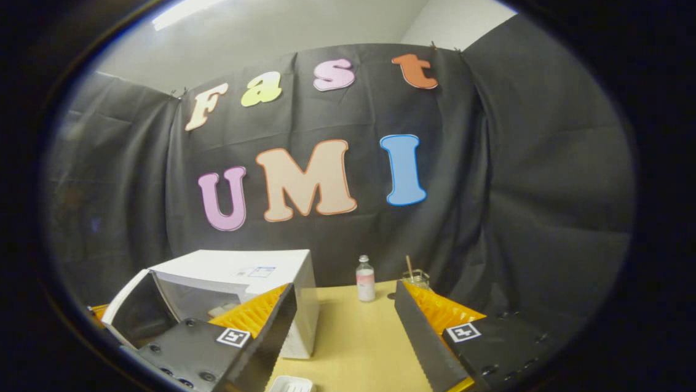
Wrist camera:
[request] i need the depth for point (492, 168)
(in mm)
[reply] 673
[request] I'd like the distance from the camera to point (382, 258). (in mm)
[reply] 724
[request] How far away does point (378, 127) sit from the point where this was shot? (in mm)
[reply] 720
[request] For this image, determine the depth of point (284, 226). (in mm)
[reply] 726
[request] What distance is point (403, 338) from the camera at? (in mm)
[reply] 362
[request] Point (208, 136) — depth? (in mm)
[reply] 767
